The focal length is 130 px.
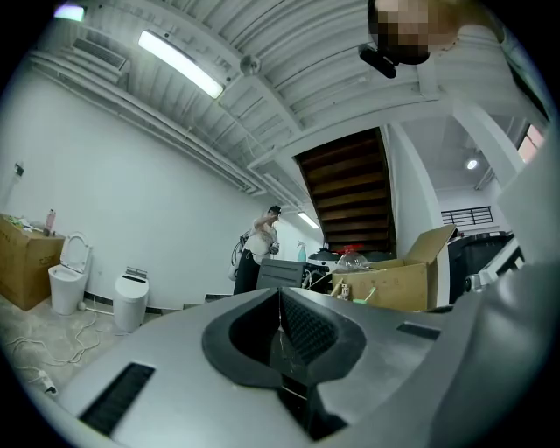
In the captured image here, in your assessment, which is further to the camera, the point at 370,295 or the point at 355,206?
the point at 355,206

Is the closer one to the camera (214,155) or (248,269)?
(248,269)

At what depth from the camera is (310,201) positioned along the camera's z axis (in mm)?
3380

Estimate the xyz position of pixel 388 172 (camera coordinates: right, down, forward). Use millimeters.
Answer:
(1547, -728, 1496)

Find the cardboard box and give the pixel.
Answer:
(394,285)

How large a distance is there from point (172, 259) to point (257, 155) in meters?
2.258

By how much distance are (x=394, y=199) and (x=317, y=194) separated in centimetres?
139.8

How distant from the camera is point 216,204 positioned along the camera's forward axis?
2313mm

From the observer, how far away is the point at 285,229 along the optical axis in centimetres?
397.1

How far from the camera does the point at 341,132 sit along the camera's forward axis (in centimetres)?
135.8

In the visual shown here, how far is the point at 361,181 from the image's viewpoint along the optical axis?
1.771 meters

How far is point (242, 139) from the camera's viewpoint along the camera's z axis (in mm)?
1958

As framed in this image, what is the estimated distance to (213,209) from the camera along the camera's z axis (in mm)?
2252

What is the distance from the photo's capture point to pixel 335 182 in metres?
2.052

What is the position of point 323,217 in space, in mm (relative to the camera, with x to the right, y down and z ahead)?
(866, -128, 2509)

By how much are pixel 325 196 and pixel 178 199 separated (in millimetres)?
2482

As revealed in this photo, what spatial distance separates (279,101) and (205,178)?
1745 millimetres

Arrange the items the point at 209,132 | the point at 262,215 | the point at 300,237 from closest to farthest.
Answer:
the point at 209,132
the point at 262,215
the point at 300,237
